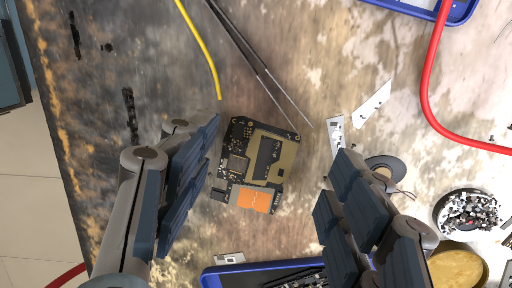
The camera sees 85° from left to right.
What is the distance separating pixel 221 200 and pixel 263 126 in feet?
0.21

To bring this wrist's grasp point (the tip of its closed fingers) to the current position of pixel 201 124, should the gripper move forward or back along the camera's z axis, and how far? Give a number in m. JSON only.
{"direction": "back", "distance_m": 0.018}

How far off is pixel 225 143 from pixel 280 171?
4.2 centimetres

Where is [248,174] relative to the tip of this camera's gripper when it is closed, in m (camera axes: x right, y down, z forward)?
(-0.011, 0.001, 0.045)

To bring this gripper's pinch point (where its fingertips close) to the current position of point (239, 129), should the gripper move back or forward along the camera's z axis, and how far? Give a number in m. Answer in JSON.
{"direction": "forward", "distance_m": 0.034}

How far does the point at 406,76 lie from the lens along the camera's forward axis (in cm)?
16.2

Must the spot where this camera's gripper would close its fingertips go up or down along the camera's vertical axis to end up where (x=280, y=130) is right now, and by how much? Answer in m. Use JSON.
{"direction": "up", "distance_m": 0.029}

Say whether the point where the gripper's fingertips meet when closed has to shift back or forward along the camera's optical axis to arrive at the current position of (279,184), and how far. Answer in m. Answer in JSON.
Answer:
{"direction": "forward", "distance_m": 0.047}

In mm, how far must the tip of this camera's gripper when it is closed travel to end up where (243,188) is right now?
53

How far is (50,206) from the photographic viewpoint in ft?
3.96

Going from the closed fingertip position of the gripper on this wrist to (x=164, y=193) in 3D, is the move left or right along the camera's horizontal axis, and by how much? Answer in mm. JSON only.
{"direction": "left", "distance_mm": 47}

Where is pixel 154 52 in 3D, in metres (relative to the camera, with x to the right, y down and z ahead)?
(-0.062, -0.056, 0.171)

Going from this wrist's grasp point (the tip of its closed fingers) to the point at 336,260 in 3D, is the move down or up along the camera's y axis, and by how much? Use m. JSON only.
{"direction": "down", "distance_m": 0.032}

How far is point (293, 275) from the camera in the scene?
219mm

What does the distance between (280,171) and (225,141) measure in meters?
0.04

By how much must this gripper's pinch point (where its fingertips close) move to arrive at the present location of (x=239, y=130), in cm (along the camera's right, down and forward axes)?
(-1.7, -2.9, 3.4)

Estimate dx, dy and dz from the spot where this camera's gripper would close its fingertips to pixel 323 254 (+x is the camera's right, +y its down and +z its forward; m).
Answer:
(0.027, 0.035, -0.009)

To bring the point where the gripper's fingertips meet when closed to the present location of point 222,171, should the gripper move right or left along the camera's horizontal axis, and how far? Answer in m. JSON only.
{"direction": "left", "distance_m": 0.030}

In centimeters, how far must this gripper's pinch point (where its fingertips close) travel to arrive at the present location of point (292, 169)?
4.7

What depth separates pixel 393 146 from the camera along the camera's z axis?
178mm
